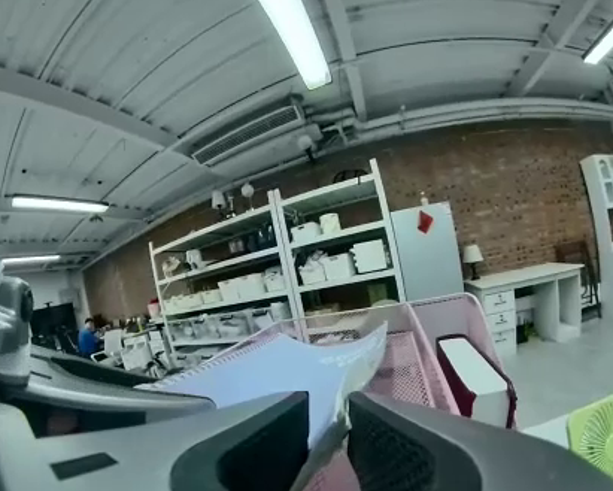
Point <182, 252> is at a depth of 10 feet.
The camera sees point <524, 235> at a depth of 6 feet.
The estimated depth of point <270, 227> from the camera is 8 feet.
